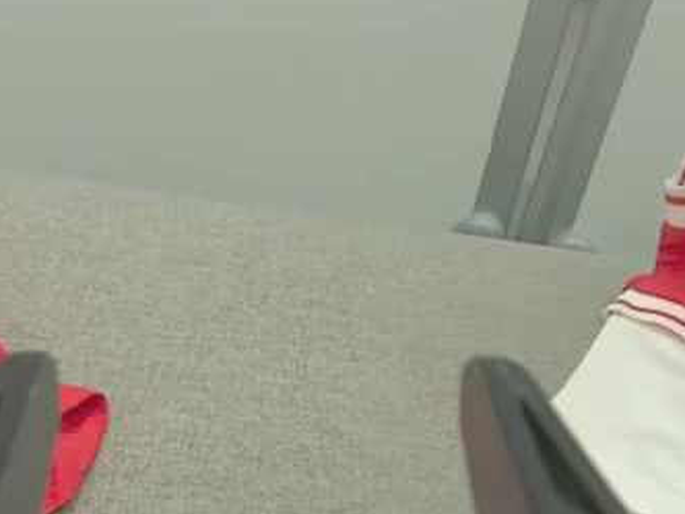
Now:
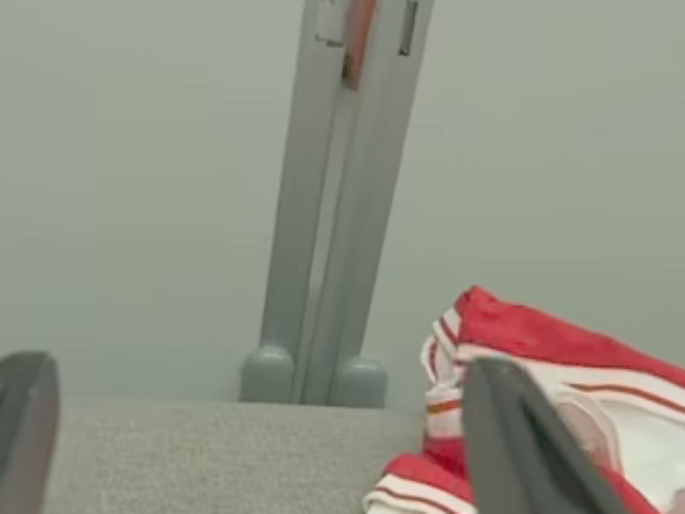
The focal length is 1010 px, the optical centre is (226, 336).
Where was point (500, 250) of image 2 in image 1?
out of view
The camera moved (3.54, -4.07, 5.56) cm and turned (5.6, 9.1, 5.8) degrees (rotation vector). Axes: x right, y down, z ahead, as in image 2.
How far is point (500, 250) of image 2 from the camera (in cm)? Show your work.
In image 1: out of view, so can't triangulate
Depth by eye ≈ 74.4 cm
